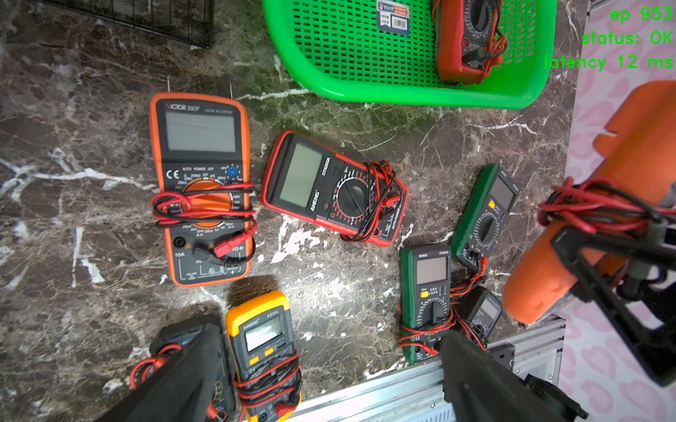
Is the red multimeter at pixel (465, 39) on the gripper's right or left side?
right
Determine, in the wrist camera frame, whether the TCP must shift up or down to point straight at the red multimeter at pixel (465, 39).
up
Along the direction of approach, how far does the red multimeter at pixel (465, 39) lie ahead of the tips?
about 300mm
